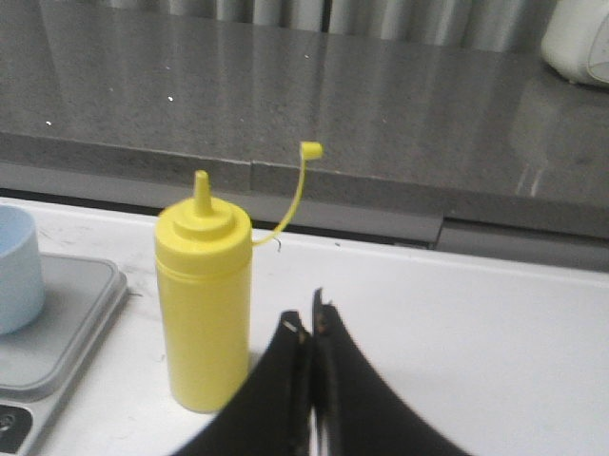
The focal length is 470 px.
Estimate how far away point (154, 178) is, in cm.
53.6
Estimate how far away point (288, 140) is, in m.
0.56
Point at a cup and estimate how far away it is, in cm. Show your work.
Location: (22, 285)
Edge pixels: (22, 210), (22, 326)
Span in pixels = 326 − 210 = 116 px
Real span ≈ 9.0 cm
Distance = focal length × real span / span in pixels = 470 × 9.0 / 116 = 36.5 cm
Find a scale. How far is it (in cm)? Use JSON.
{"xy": [43, 356], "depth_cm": 35.3}
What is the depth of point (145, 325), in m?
0.43
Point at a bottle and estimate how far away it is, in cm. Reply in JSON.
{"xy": [204, 242], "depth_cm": 27.4}
